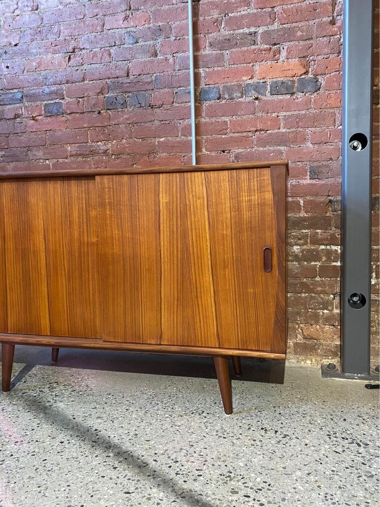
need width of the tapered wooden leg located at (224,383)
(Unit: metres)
0.035 m
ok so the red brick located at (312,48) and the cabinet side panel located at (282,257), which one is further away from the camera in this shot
The red brick
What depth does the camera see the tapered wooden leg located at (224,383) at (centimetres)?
159.9 cm
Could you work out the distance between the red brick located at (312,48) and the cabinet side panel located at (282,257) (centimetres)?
82.6 cm
